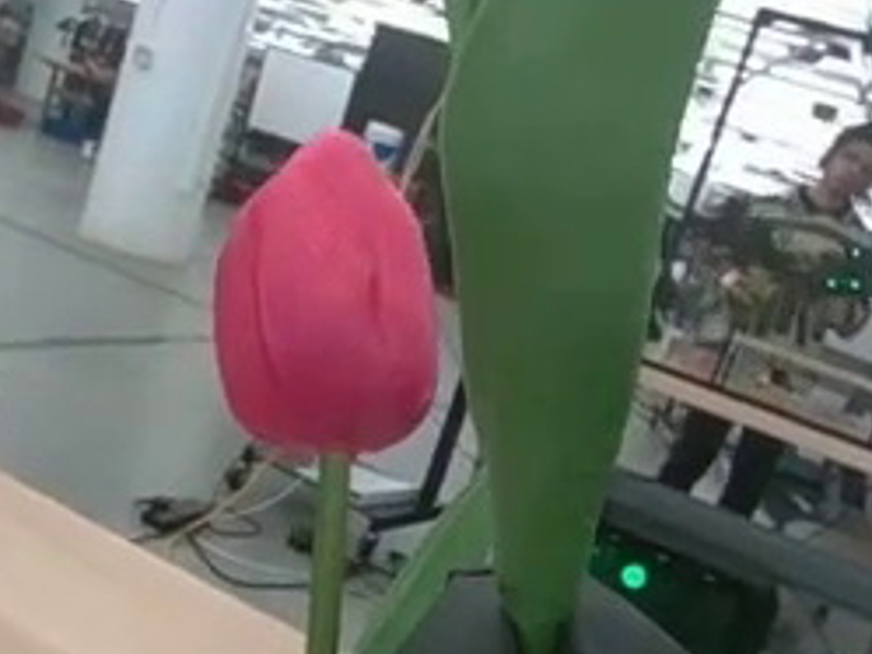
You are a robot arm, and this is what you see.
<question>From this photo, how wide is the red tulip at pixel (x=323, y=295)?
1: 53 mm
2: 11 mm
3: 31 mm
4: 19 mm</question>
<answer>3</answer>
<question>Check the length of the red tulip at pixel (x=323, y=295).
1: 47 mm
2: 20 mm
3: 31 mm</question>
<answer>1</answer>
<question>How much distance separates the camera from the green stem at pixel (x=323, y=652)?
1: 162 mm
2: 81 mm
3: 644 mm
4: 323 mm</question>
<answer>1</answer>
<question>Please report the distance between the lens and the red tulip at pixel (x=323, y=295).
1: 156 mm
2: 334 mm</question>
<answer>1</answer>
